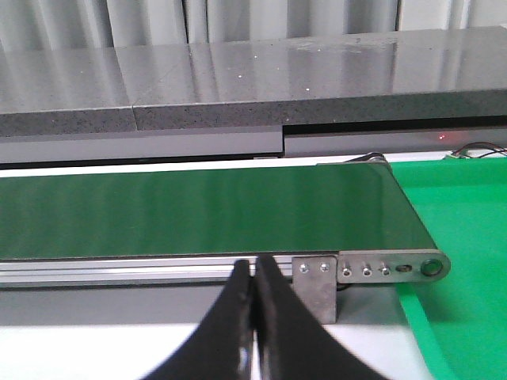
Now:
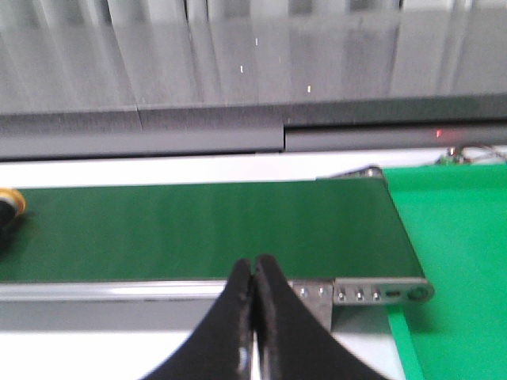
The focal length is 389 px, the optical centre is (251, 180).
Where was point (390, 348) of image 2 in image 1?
[404, 338]
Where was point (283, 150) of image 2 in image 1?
[283, 155]
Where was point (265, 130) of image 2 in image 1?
[264, 133]
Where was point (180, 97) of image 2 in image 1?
[176, 98]
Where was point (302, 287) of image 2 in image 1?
[302, 262]
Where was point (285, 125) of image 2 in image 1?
[284, 126]
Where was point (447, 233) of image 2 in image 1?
[458, 223]
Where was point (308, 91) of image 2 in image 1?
[307, 91]
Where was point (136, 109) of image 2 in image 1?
[131, 107]
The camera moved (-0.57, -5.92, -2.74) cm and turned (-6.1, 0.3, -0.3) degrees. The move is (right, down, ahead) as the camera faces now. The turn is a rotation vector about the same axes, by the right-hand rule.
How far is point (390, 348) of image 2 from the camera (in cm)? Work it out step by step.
Same point in image 1: (404, 338)
Lens distortion: small
Without the rotation = (404, 338) rotated by (6.1, -0.3, 0.3) degrees = (395, 292)
Disparity in y = 292 − 348 = -56 px
Pixels from centre = 292 − 180 = 112 px
Depth = (focal length × move down − pixels from centre × move ahead) ÷ disparity = (389 × (-5.92) − 112 × (-2.74)) ÷ (-56) = (-2302.88 − (-306.88)) ÷ (-56) = -1996 ÷ (-56) = 35.6 cm
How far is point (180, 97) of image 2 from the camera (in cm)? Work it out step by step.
Same point in image 1: (176, 98)
Lens distortion: small
Without the rotation = (176, 98) rotated by (6.1, -0.3, 0.3) degrees = (172, 53)
Disparity in y = 53 − 97 = -44 px
Pixels from centre = 53 − 180 = -127 px
Depth = (focal length × move down − pixels from centre × move ahead) ÷ disparity = (389 × (-5.92) − (-127) × (-2.74)) ÷ (-44) = (-2302.88 − 347.98) ÷ (-44) = -2650.86 ÷ (-44) = 60.2 cm
